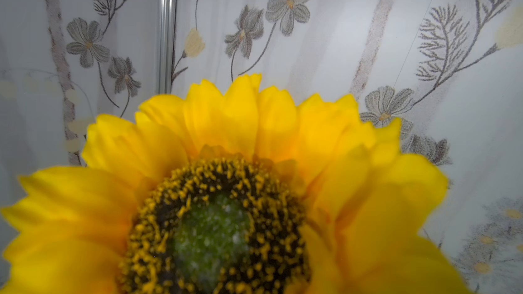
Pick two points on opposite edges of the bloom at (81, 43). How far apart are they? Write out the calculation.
Real size ≈ 8.7 cm
Edges: (66, 49), (102, 35)
Size in pixels = √((102 − 66)² + (49 − 35)²) = 39 px
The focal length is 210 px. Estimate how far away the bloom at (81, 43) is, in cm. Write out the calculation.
Depth = focal length × real size ÷ size in pixels = 210 × 8.7 ÷ 39 = 46.8 cm
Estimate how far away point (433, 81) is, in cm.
35.4
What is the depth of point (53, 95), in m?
0.49
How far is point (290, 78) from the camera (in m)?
0.48
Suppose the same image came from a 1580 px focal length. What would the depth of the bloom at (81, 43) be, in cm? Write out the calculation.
Depth = focal length × real size ÷ size in pixels = 1580 × 8.7 ÷ 39 = 352.5 cm
